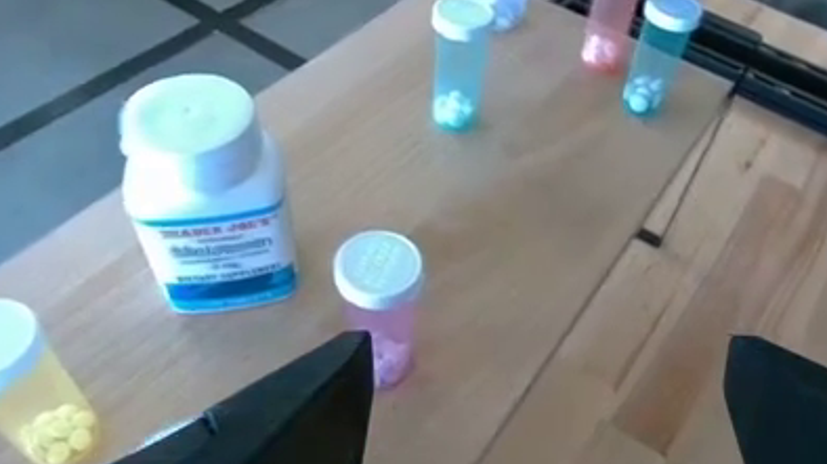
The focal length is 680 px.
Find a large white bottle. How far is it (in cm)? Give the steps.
Pixel: (200, 196)
Edges: (124, 205), (282, 180)
Span in the image = sqrt((282 - 124)^2 + (205 - 180)^2) = 160 px
True span: about 5.0 cm
Depth = focal length * true span / span in the image = 680 * 5.0 / 160 = 21.2 cm
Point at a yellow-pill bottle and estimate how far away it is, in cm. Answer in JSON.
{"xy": [5, 381], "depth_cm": 17.6}
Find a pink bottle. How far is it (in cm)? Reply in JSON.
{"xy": [613, 17], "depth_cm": 39.6}
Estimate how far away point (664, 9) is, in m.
0.327
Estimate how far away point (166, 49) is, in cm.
185.1
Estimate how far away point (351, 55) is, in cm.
37.2
